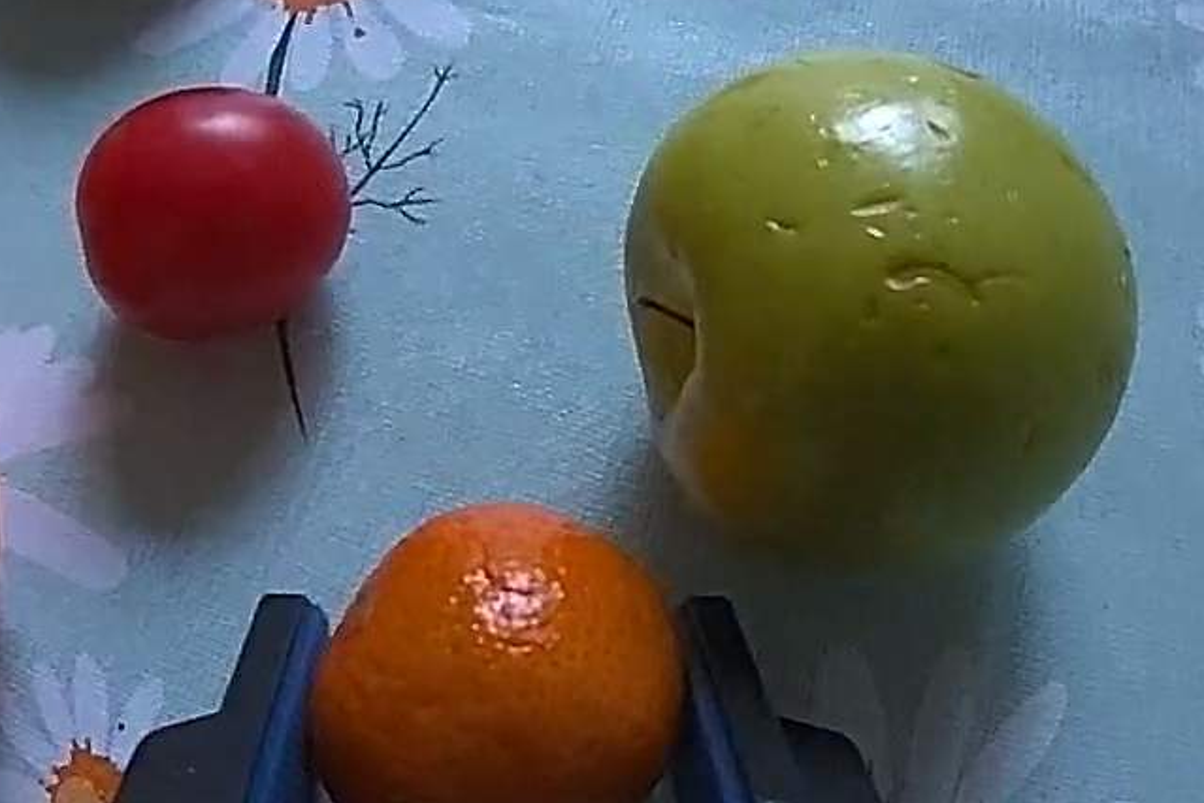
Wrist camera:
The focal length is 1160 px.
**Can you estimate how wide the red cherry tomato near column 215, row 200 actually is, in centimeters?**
3.3 centimeters

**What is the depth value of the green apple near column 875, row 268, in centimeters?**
9.2 centimeters

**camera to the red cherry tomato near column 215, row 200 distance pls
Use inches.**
5.1 inches

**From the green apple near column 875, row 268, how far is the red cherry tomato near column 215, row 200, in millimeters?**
73 millimeters

